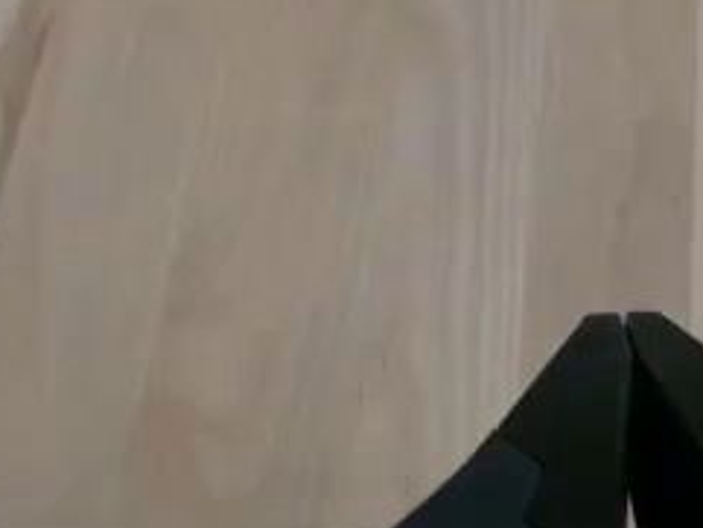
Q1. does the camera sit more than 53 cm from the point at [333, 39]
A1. No.

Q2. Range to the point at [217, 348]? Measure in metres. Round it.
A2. Looks like 0.25 m.

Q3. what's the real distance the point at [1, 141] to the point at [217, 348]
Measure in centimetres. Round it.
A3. Best guess: 8 cm.

